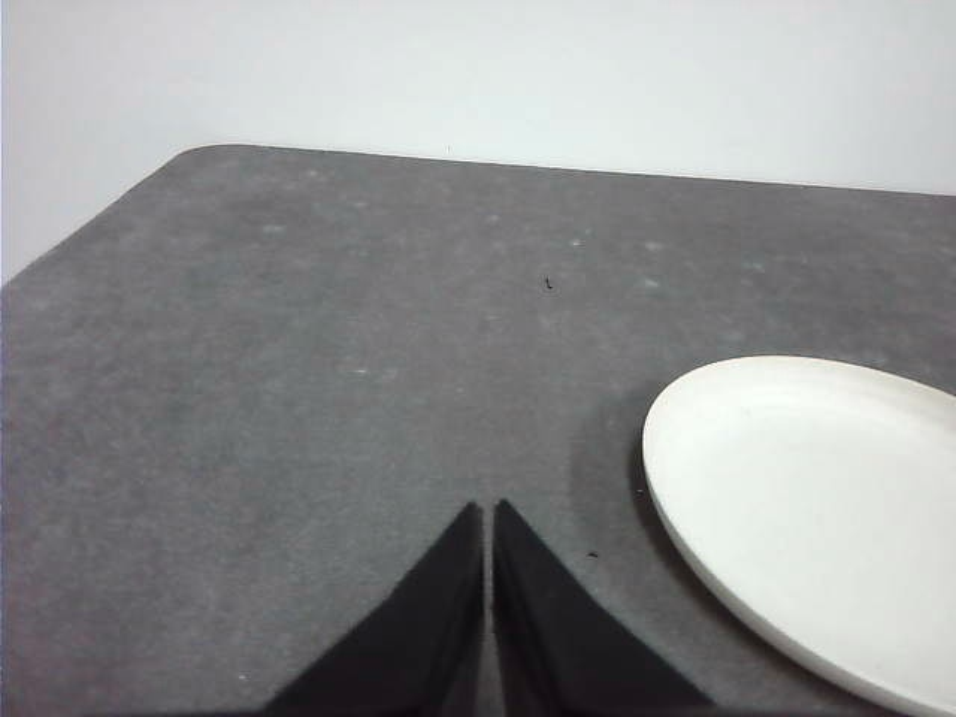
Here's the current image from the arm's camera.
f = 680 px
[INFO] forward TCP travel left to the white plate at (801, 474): 7.0 inches
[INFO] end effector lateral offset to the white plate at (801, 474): right by 5.8 inches
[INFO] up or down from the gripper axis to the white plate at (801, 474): down
